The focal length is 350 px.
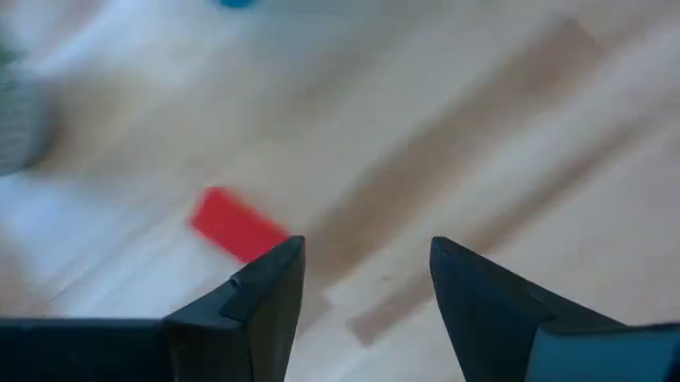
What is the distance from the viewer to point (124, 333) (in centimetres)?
3.5

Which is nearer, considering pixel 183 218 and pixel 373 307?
pixel 373 307

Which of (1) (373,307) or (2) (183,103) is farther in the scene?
(2) (183,103)

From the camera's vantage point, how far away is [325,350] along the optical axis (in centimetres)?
22.6

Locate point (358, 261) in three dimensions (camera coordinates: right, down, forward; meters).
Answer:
(0.011, 0.044, 0.225)

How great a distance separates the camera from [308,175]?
232mm

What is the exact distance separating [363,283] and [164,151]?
0.559 feet

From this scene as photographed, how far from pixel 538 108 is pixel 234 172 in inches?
7.97

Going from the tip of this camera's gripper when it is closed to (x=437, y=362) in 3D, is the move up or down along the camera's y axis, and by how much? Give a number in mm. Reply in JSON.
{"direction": "down", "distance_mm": 87}

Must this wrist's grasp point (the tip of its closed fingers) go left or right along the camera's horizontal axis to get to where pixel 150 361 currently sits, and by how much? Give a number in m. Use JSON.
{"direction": "left", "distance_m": 0.030}

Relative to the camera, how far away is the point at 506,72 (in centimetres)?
21.6

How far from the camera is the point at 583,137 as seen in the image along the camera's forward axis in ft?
0.68

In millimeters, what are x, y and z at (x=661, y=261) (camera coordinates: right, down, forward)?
(186, 39, 199)

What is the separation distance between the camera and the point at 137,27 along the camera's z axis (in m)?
0.25

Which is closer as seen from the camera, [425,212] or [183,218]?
[425,212]

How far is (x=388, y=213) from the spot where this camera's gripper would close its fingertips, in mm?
115

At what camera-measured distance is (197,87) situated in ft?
0.81

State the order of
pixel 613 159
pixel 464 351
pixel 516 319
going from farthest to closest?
pixel 613 159 > pixel 464 351 > pixel 516 319

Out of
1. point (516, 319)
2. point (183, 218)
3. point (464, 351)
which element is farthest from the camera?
point (183, 218)

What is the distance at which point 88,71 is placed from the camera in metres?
0.26

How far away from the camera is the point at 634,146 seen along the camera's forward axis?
204 mm

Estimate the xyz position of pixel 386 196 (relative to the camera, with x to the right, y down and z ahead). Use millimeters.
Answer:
(29, 2, 224)

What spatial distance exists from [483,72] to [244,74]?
160mm

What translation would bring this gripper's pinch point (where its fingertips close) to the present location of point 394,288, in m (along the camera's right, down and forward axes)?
(0.024, 0.041, 0.111)

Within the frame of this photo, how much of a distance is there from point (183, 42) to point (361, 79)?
0.13 m

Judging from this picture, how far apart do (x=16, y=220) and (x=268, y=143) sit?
210mm

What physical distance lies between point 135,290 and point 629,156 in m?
0.34
